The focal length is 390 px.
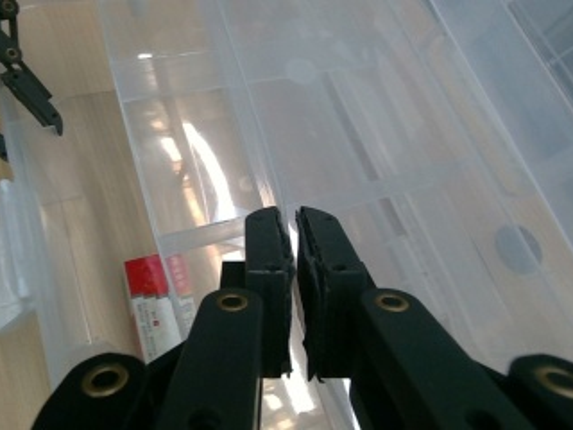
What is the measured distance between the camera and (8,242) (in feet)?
0.573

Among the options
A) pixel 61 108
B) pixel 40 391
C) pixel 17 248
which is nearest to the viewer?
pixel 17 248

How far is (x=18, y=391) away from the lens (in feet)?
0.756

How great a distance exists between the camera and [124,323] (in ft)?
0.861

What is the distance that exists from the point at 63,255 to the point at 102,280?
0.034 meters

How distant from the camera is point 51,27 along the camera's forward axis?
0.334 metres

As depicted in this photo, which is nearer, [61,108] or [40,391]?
[40,391]

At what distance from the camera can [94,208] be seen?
286 mm

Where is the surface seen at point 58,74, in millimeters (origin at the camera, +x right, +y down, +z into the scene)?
(-198, -122, 319)

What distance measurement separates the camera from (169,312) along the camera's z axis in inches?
9.88

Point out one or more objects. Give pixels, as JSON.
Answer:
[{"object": "clear box", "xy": [188, 153]}]

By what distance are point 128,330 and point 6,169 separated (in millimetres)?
155

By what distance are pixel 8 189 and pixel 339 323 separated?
0.600 feet

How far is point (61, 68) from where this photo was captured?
1.057 feet

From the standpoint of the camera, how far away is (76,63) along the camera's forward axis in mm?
328

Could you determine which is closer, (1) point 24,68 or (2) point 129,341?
(1) point 24,68

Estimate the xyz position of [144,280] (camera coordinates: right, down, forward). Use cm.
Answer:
(-9.6, 4.4, 25.4)

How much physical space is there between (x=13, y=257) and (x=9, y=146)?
59 millimetres
